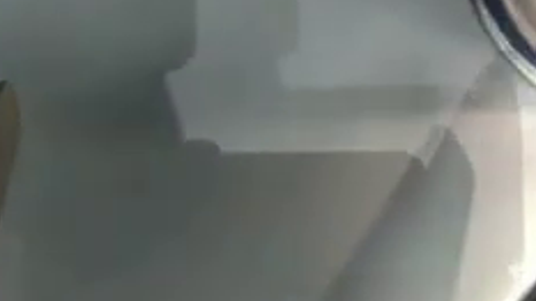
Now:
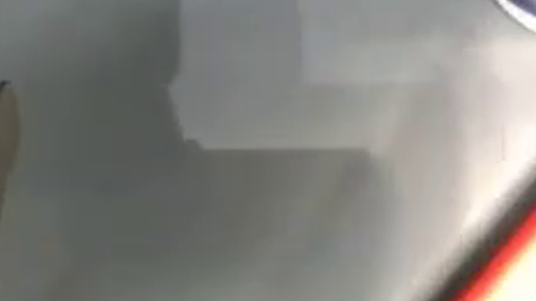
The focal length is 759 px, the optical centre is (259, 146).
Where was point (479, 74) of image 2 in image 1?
[500, 152]
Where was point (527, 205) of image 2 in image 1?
out of view
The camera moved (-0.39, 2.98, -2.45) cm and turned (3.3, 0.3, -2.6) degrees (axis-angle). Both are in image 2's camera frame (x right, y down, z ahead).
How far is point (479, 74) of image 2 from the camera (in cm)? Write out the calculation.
Same point in image 1: (500, 152)
Lens distortion: small
With the camera's turn undone = (500, 152) rotated by (-3.3, -0.3, 2.6) degrees = (495, 207)
Shift in y = 207 - 74 = 133 px
Pixels from centre = 207 - 146 = 61 px
Depth = (focal length × move down - pixels from centre × move ahead) / shift = (759 × 2.98 - 61 × (-2.45)) / 133 = (2261.82 - (-149.45)) / 133 = 2411.27 / 133 = 18.1 cm
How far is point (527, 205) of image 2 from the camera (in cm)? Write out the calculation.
Same point in image 1: out of view, so can't triangulate
Depth ≈ 17.7 cm
